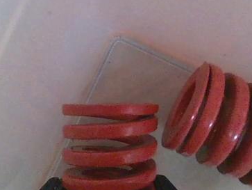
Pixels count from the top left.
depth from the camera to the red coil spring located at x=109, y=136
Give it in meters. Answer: About 0.077 m
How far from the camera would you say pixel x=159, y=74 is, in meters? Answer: About 0.104 m
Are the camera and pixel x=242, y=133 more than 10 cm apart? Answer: No
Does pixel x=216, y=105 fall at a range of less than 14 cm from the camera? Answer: Yes
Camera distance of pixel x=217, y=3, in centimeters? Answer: About 10.5 cm
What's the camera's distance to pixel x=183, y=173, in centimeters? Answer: About 10.3 cm
